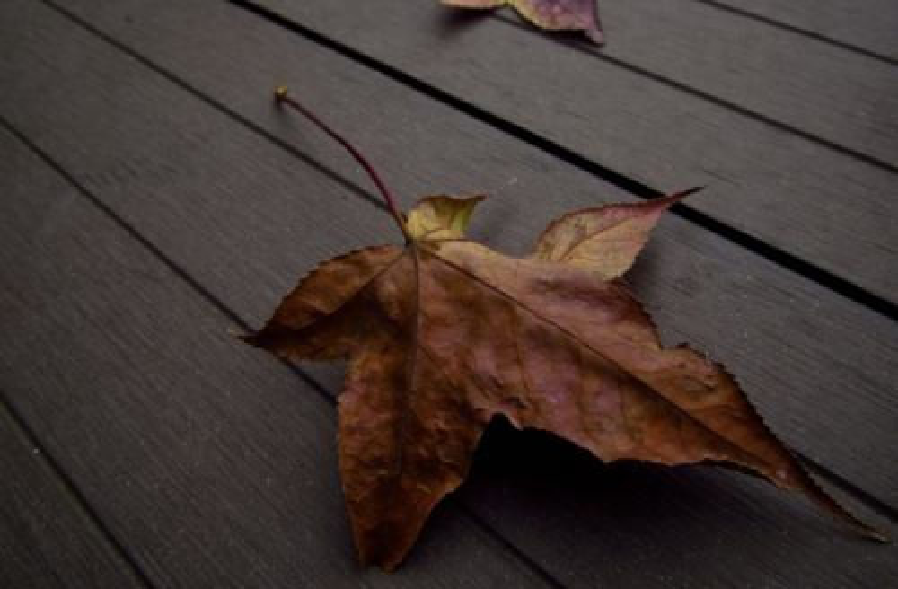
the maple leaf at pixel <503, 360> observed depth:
0.160 m.
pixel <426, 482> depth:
0.157 m.
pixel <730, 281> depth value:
0.194 m.
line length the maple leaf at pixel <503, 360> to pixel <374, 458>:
0.028 m.
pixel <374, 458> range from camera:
0.158 m.
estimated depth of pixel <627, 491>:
0.169 m.
